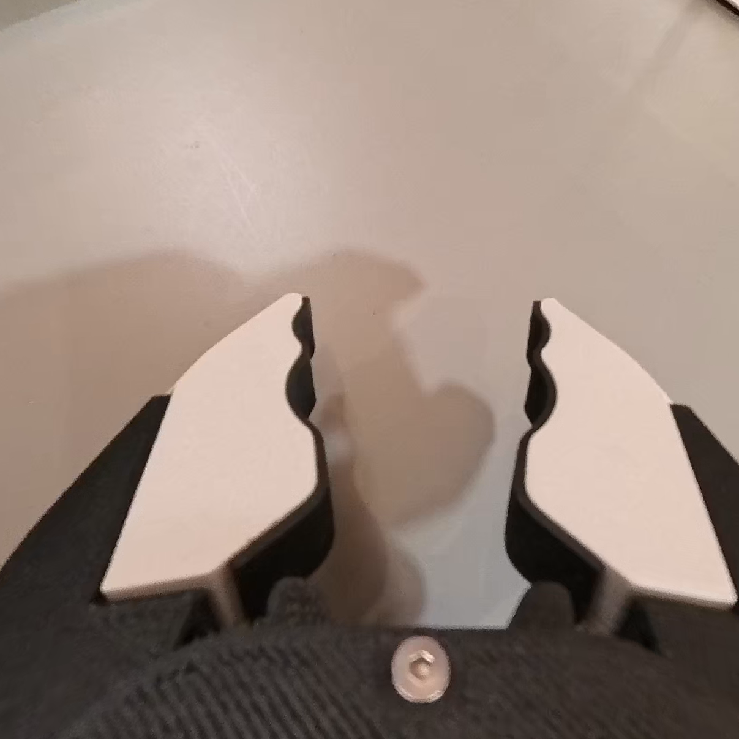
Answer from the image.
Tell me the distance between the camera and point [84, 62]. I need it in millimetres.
207mm
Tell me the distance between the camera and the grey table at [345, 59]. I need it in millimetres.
210mm
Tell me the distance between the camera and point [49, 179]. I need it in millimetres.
191mm
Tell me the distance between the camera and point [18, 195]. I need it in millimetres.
189mm
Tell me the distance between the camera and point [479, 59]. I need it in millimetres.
211mm
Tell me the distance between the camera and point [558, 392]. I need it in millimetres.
92mm
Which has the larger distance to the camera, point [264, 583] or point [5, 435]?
Point [5, 435]
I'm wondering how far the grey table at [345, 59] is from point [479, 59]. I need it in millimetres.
62mm
